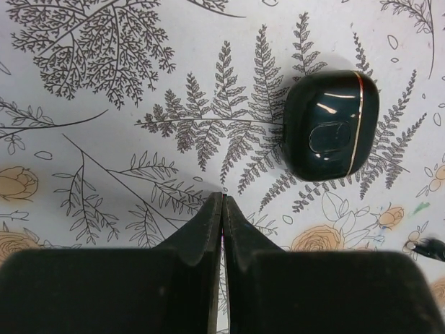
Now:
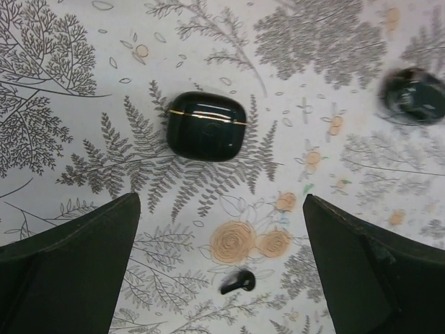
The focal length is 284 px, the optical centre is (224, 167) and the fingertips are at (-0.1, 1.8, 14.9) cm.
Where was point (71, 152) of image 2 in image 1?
[167, 87]
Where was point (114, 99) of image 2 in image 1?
[246, 25]
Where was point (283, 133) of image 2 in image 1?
[426, 132]
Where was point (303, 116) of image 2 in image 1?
out of view
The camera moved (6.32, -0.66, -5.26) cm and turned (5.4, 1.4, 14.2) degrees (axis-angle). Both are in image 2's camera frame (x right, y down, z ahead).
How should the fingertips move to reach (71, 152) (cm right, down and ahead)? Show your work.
In image 1: (167, 87)
Lens distortion: small
With the camera's turn undone = (167, 87) rotated by (-5.4, -1.4, -14.2) degrees = (147, 131)
Disparity in x = 147 - 71 = 76 px
Pixels from centre = 147 - 224 = -77 px
Depth = (focal length * move right - pixels from centre * move ahead) / disparity = (284 * 6.32 - (-77) * (-5.26)) / 76 = (1794.88 - 405.02) / 76 = 1389.86 / 76 = 18.3 cm
Right of the camera = (x - centre x) * depth / focal length = (71 - 224) * 18.3 / 284 = -9.9 cm
Down from the camera = (y - centre y) * depth / focal length = (152 - 167) * 18.3 / 284 = -1.0 cm
Offset = (right, down, depth) - fingertips = (-9.9, -1.0, 18.3) - (-0.1, 1.8, 14.9) = (-9.8, -2.8, 3.4) cm
Between the fingers? no
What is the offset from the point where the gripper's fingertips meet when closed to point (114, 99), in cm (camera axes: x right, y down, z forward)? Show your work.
In image 1: (246, 25)
Lens distortion: small
With the camera's turn undone = (246, 25) rotated by (-5.4, -1.4, -14.2) degrees = (208, 57)
Disparity in x = 208 - 114 = 94 px
Pixels from centre = 208 - 224 = -16 px
Depth = (focal length * move right - pixels from centre * move ahead) / disparity = (284 * 6.32 - (-16) * (-5.26)) / 94 = (1794.88 - 84.16) / 94 = 1710.72 / 94 = 18.2 cm
Right of the camera = (x - centre x) * depth / focal length = (114 - 224) * 18.2 / 284 = -7.0 cm
Down from the camera = (y - centre y) * depth / focal length = (99 - 167) * 18.2 / 284 = -4.4 cm
Offset = (right, down, depth) - fingertips = (-7.0, -4.4, 18.2) - (-0.1, 1.8, 14.9) = (-6.9, -6.2, 3.3) cm
Between the fingers? no
